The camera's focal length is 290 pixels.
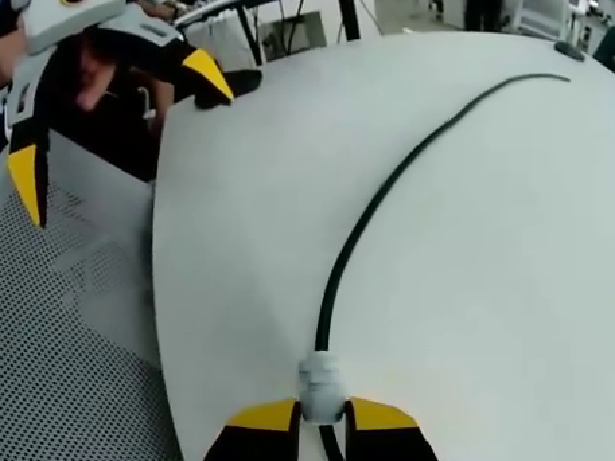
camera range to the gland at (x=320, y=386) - 10 cm.
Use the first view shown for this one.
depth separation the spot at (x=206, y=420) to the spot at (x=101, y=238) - 7 cm.
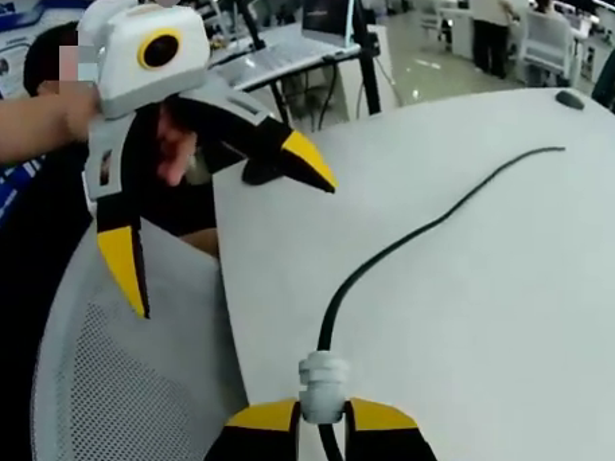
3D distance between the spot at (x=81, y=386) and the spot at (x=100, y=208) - 15 cm.
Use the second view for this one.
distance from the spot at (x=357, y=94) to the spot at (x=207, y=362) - 197 cm.
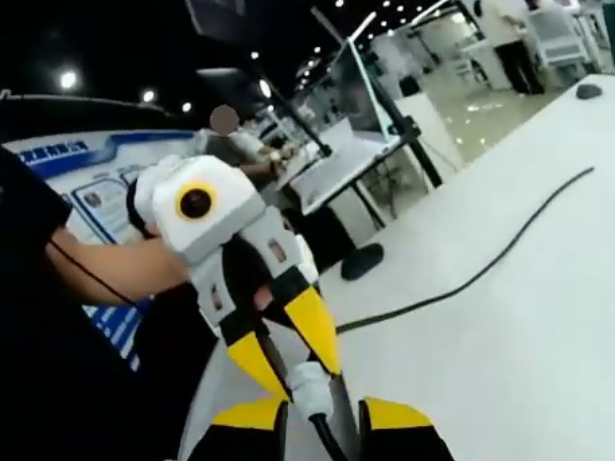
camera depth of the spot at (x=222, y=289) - 19 cm.
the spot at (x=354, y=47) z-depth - 48 cm.
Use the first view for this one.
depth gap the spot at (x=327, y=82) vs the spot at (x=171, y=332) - 16 cm.
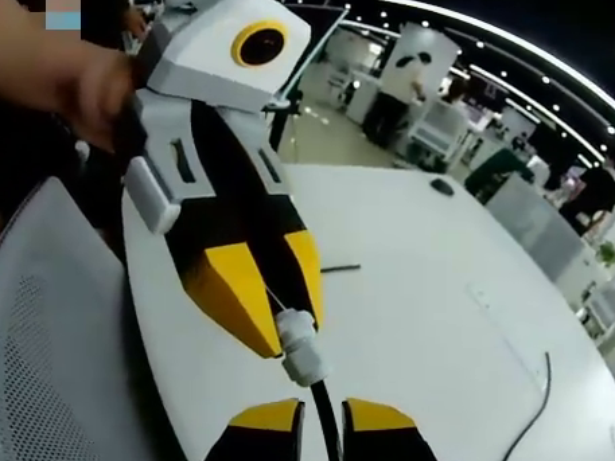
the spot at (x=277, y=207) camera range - 14 cm.
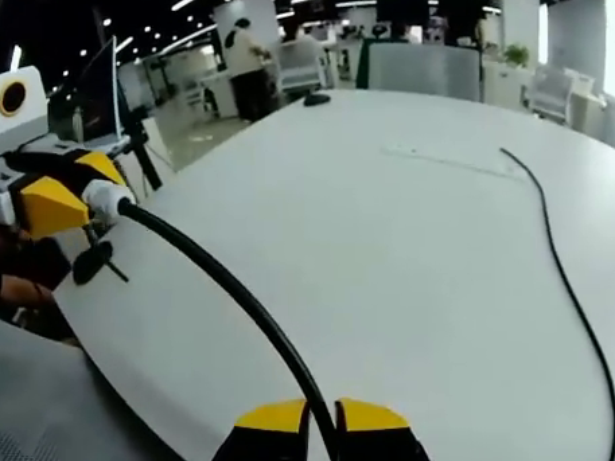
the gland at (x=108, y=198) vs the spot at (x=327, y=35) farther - The spot at (x=327, y=35).
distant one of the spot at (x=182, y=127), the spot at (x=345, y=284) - The spot at (x=182, y=127).
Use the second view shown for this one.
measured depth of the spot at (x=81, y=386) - 15 cm.
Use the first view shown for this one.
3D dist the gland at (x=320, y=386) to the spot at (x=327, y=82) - 34 cm.
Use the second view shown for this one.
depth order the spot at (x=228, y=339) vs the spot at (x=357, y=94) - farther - The spot at (x=357, y=94).
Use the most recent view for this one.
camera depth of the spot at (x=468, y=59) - 80 cm.
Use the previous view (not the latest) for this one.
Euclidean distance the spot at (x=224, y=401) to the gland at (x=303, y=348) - 20 cm.
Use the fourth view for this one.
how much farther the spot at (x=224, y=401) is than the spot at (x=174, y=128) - 13 cm.
